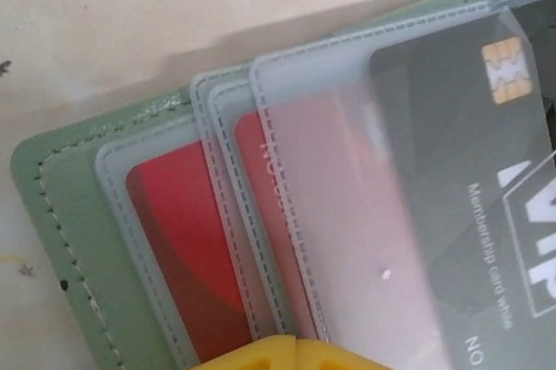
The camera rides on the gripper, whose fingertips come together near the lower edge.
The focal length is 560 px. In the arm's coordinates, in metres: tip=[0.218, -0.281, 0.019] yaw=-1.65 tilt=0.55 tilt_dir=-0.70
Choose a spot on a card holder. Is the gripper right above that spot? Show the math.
Card holder: pixel (61, 230)
Where the gripper would land: (280, 351)
Gap right in the image ~ -0.037 m
Gap up in the image ~ 0.023 m
Image right, in the arm's axes = (cos(yaw), sin(yaw)) = (cos(-1.65), sin(-1.65)) = (-0.079, -0.997)
Image up, in the arm's axes = (-sin(yaw), cos(yaw)) = (0.997, -0.079)
Move = gap right * image right + gap up * image up = -0.037 * (-0.079, -0.997) + 0.023 * (0.997, -0.079) = (0.026, 0.035) m
Goal = tip + move = (0.218, -0.281) + (0.026, 0.035) = (0.244, -0.246) m
Length of the move = sqrt(0.026**2 + 0.035**2) = 0.044 m
Lined up (within 0.02 m)? 0.044 >= 0.02, so no
